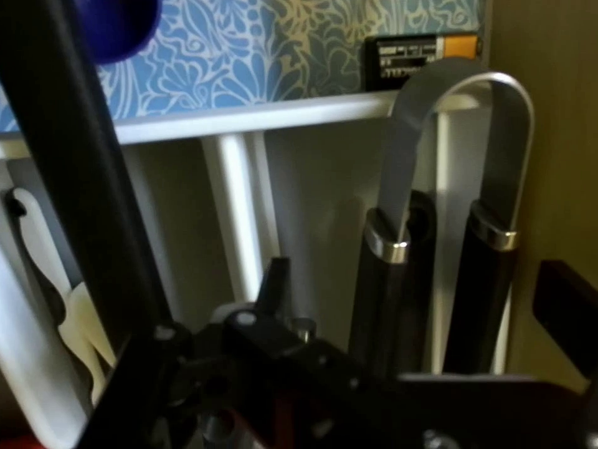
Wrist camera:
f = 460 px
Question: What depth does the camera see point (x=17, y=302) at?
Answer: Roughly 20.4 centimeters from the viewpoint.

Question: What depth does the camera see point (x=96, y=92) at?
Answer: Roughly 13.6 centimeters from the viewpoint.

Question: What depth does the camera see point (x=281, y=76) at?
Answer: Roughly 19.9 centimeters from the viewpoint.

